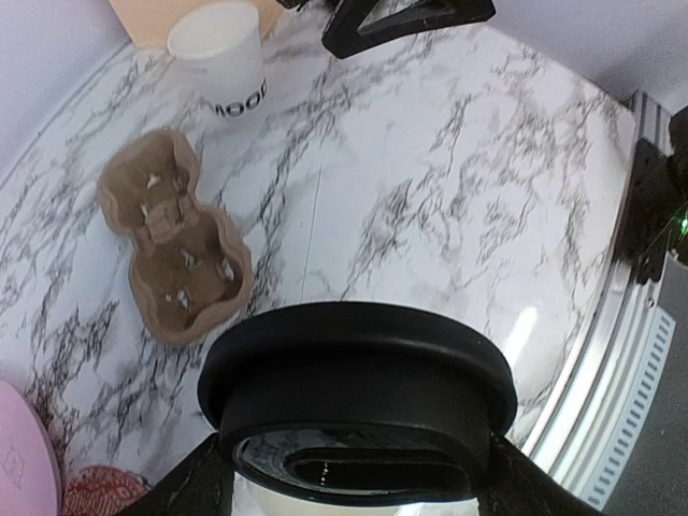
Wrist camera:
- Next: the surface at 169,314 or the surface at 338,240, which is closer to the camera?
- The surface at 169,314
- Which sits closer to the camera, the surface at 505,197 or the surface at 161,395, in this frame?
- The surface at 161,395
- What is the distance between the camera and the surface at 134,170? A rough figure will do. Don't use digits.
- Thirty-one centimetres
- The surface at 556,29 — depth? A rough figure will do. Don't use digits.
- Forty centimetres
